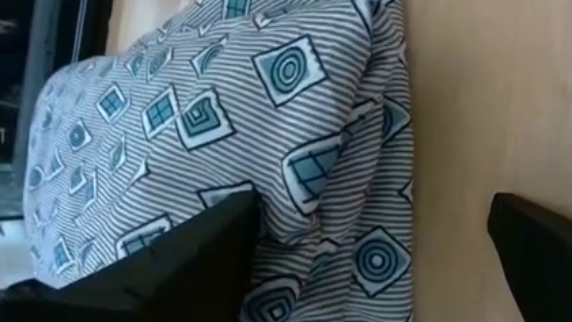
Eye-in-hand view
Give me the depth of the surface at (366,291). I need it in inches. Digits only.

4.9

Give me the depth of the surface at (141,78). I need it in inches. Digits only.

6.4

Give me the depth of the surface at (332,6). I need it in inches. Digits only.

4.1

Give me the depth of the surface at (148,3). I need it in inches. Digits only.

10.4

